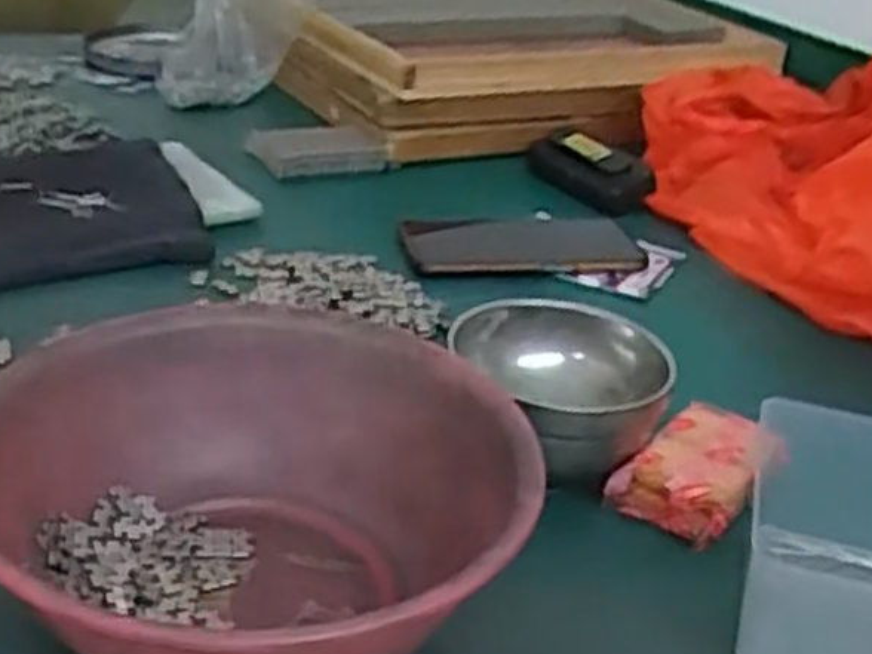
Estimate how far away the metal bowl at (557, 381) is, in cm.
54.4
